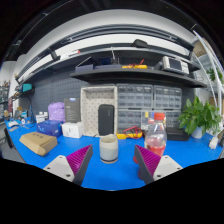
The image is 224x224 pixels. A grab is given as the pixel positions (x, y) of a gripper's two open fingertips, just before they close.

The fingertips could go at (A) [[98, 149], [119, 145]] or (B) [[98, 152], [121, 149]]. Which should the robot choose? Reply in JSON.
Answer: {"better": "A", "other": "slips"}

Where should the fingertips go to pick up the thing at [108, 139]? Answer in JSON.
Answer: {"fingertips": [[98, 145], [119, 144]]}

